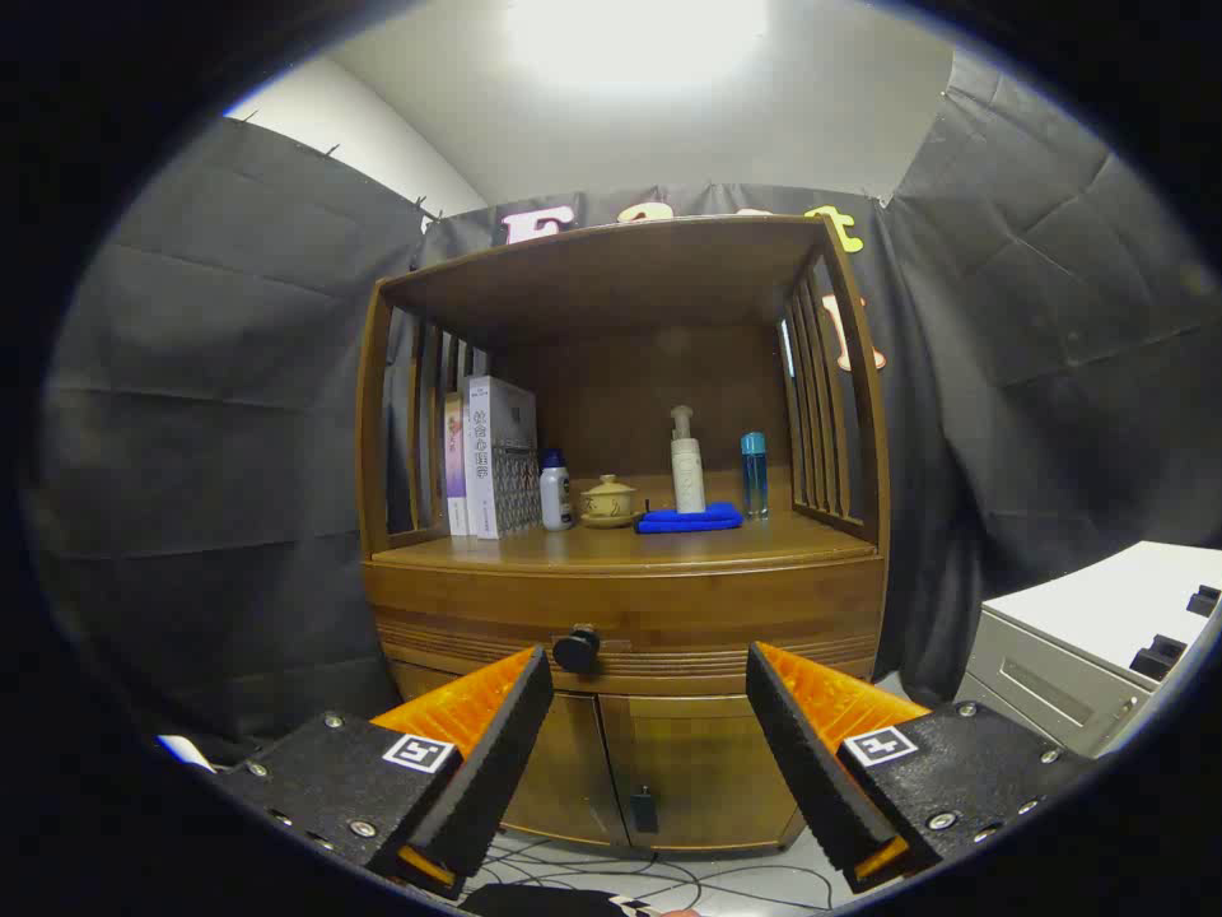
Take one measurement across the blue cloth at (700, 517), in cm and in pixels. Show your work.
Actual span: about 13.6 cm
Edges: (636, 522), (740, 514)
Span in pixels = sqrt((740 - 636)^2 + (522 - 514)^2) = 104 px
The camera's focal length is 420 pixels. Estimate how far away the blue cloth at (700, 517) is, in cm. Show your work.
Depth = focal length * actual span / span in pixels = 420 * 13.6 / 104 = 54.9 cm
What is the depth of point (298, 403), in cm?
77.6
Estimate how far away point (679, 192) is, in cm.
122.5
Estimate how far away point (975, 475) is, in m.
0.834
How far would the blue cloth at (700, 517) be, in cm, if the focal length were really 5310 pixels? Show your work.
Depth = focal length * actual span / span in pixels = 5310 * 13.6 / 104 = 694.4 cm
